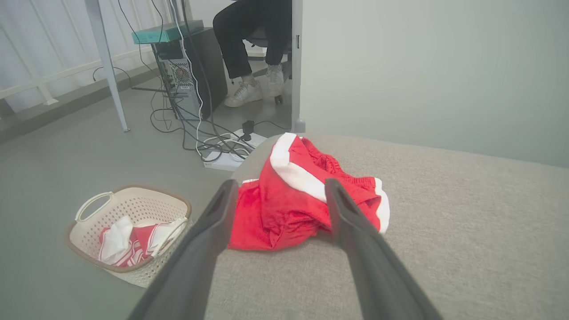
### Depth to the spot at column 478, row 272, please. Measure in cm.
20.4 centimetres

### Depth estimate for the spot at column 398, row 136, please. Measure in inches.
26.4 inches

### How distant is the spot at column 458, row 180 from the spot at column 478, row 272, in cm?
14.9 centimetres

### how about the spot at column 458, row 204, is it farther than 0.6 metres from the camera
No

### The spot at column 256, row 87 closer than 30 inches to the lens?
No

